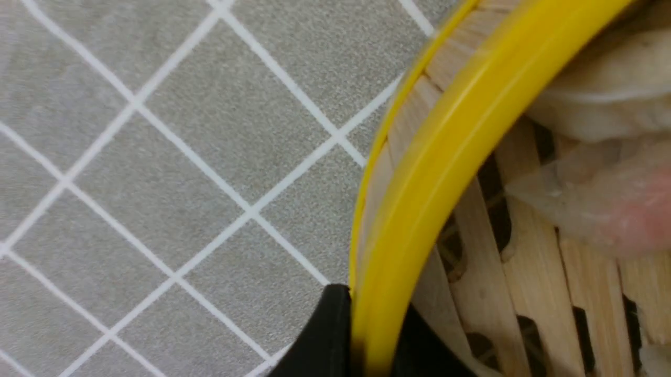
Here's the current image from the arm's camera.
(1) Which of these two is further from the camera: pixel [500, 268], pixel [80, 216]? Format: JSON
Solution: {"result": "pixel [80, 216]"}
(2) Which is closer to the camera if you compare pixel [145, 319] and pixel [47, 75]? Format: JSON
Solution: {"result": "pixel [47, 75]"}
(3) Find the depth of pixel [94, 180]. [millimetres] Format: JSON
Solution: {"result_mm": 159}
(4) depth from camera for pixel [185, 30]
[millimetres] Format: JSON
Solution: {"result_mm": 138}
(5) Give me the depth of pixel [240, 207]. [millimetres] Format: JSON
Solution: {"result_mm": 158}
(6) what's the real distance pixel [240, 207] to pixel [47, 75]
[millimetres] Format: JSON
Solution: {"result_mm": 71}
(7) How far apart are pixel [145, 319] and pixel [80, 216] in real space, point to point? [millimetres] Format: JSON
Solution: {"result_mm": 45}
